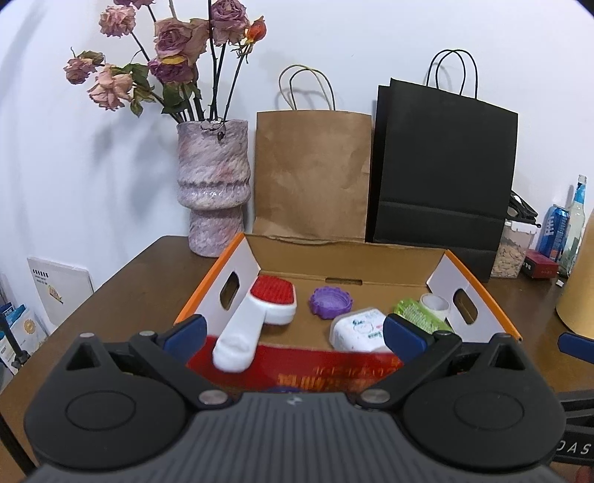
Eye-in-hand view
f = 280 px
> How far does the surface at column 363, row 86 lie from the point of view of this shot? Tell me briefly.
Depth: 447 millimeters.
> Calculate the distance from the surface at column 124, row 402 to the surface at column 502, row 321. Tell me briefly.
Roughly 325 millimeters.
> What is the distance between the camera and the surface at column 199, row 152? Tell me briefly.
Around 400 millimeters.
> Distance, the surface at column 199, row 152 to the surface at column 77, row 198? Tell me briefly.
~507 millimeters
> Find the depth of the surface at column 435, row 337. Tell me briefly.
Approximately 96 millimeters.
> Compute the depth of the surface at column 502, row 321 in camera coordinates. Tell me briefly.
231 millimeters or so.
